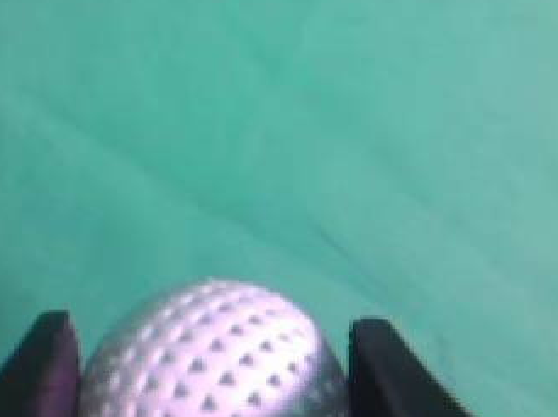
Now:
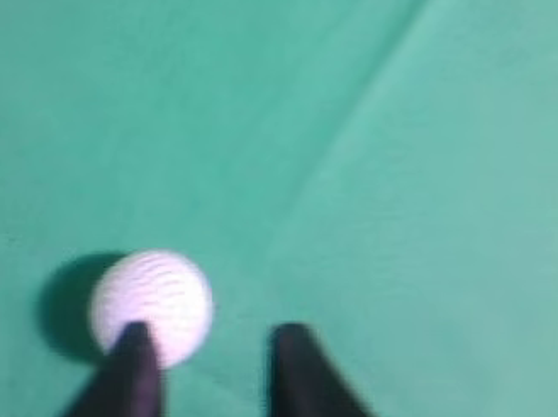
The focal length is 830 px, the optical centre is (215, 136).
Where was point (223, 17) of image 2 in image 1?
out of view
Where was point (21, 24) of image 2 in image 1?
out of view
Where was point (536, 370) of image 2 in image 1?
out of view
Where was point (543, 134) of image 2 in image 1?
out of view
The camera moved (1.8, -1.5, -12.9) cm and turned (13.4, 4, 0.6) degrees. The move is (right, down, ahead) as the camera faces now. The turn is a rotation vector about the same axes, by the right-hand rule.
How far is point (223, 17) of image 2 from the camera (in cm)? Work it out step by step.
Same point in image 1: out of view, so can't triangulate
Depth ~ 38.5 cm
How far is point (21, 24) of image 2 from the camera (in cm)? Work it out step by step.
Same point in image 1: out of view, so can't triangulate
Depth ~ 37.8 cm
